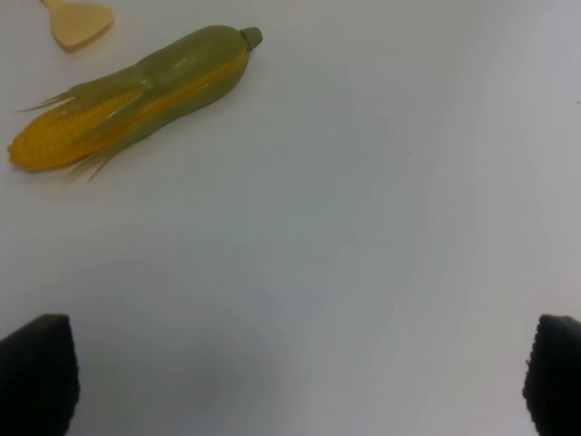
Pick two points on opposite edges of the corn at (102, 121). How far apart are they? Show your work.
Physical size ~ 20.7 cm
Endpoints: (14, 165), (260, 43)
Size in the image = sqrt((260 - 14)**2 + (165 - 43)**2) = 275 px
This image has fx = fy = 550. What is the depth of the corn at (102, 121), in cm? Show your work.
Depth = focal length * physical size / size in the image = 550 * 20.7 / 275 = 41.4 cm
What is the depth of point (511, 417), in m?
0.338
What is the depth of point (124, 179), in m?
0.408
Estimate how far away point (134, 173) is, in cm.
41.1
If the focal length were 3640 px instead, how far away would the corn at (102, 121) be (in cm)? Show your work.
Depth = focal length * physical size / size in the image = 3640 * 20.7 / 275 = 274.0 cm
